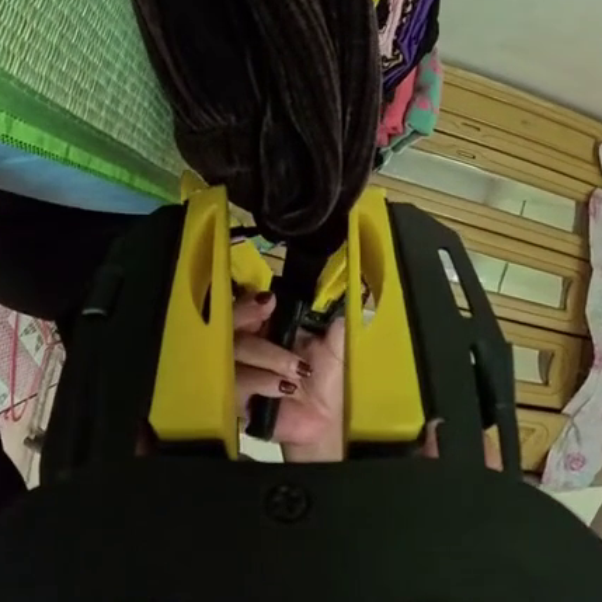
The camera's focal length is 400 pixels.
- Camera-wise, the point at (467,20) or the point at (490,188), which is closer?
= point at (467,20)
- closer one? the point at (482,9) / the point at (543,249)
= point at (482,9)
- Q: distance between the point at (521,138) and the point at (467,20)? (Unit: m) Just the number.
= 0.86
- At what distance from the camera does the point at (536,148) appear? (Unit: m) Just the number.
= 2.13
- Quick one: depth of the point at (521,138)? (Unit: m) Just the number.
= 2.11
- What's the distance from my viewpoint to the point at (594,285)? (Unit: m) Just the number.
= 2.25
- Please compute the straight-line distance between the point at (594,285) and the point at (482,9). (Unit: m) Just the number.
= 1.89
